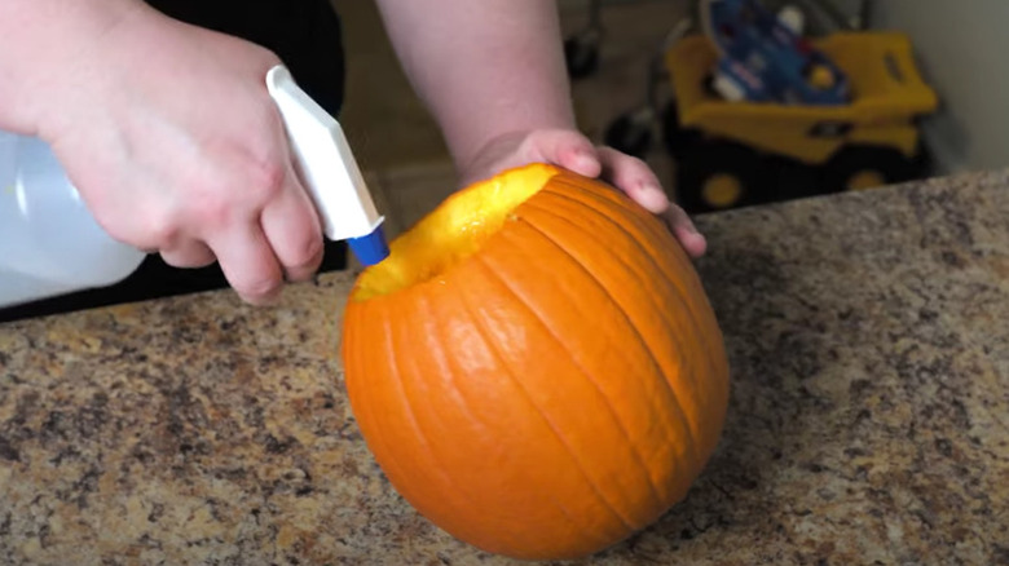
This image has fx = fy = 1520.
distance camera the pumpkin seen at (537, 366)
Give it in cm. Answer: 71.5 cm
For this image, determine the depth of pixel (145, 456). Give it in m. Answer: 0.869 m
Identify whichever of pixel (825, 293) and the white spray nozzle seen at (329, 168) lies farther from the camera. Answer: pixel (825, 293)
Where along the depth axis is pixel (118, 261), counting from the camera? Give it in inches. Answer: 35.5 in
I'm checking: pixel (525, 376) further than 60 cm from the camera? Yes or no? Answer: yes
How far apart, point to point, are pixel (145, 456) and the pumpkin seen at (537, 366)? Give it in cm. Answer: 27.6 cm
